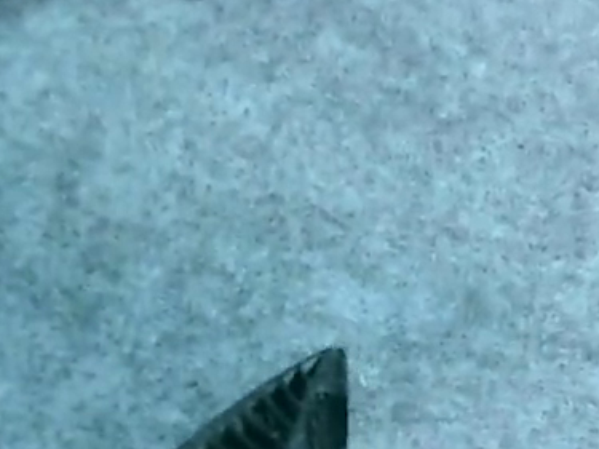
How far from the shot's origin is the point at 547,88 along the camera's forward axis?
16.6 centimetres

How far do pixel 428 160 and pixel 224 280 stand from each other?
0.169ft

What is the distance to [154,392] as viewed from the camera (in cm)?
14.1

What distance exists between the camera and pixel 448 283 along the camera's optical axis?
0.152 meters

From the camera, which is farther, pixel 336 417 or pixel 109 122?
pixel 109 122

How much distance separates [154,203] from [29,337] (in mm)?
33

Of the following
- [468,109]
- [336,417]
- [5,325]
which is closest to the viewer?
[336,417]

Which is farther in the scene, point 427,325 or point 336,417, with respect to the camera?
point 427,325

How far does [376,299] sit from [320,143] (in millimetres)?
36

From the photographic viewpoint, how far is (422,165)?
15.8 cm

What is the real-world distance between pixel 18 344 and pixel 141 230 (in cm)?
3.0

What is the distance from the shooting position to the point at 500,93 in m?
0.164

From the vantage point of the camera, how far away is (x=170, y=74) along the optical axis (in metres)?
0.157

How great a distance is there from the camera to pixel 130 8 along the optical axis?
0.523ft

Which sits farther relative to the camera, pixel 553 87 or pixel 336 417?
pixel 553 87

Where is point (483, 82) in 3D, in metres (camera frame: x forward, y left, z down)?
(0.165, -0.043, -0.033)

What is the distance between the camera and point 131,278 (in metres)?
0.145

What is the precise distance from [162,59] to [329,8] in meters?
0.039

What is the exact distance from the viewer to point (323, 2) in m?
0.165

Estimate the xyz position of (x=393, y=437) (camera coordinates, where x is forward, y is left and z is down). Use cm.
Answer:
(14.3, -1.9, 4.3)

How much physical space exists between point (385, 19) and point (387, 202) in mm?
44

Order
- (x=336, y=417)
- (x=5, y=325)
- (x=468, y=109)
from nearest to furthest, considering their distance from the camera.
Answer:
(x=336, y=417)
(x=5, y=325)
(x=468, y=109)

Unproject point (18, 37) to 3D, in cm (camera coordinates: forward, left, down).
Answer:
(15.5, 5.6, -3.7)
